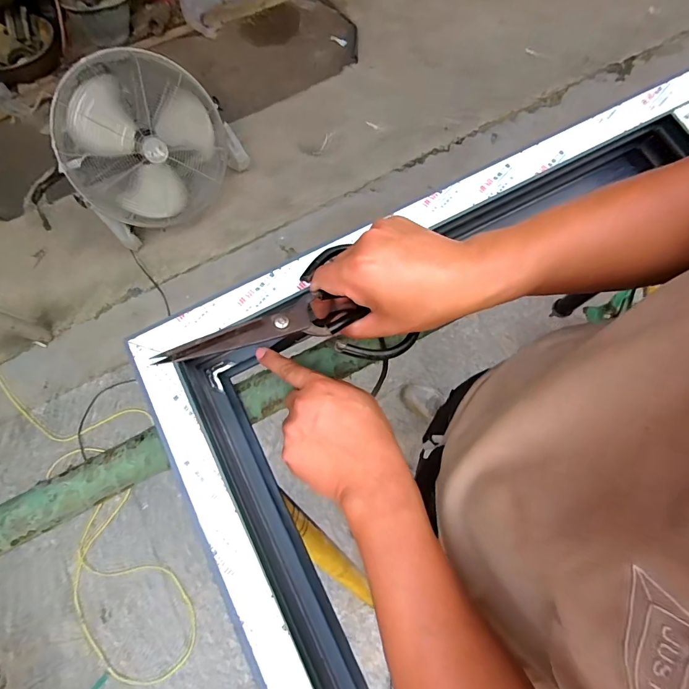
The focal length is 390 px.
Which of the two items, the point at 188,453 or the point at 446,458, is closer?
the point at 188,453

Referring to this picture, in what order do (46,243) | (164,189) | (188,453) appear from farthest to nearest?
(46,243), (164,189), (188,453)

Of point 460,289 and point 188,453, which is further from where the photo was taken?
point 188,453

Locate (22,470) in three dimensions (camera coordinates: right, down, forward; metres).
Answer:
(-1.243, 0.488, 1.520)

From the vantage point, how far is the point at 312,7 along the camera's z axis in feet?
6.87

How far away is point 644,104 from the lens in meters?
0.44

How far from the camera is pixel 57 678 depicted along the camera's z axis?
1337mm

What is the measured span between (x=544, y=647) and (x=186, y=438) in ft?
1.21

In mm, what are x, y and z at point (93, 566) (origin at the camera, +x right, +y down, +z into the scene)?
(-900, 798, 1414)

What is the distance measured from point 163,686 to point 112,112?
193.6 centimetres

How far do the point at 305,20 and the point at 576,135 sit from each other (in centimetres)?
223.1

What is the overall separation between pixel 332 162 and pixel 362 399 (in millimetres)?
1635

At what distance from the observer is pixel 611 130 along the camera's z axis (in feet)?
1.40

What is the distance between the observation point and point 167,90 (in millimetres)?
1399

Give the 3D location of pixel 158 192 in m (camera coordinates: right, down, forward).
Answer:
(-0.713, -0.583, 1.507)

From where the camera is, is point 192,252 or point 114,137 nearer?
point 114,137

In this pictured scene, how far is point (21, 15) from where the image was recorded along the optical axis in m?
1.92

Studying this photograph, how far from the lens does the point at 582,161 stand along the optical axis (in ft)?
1.43

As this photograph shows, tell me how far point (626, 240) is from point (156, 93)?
1.61m

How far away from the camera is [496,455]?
1.089 ft

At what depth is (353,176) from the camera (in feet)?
5.76

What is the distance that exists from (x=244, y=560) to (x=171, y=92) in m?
1.62

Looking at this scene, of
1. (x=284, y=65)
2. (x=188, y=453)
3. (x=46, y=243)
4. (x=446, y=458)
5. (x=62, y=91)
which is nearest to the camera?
(x=188, y=453)
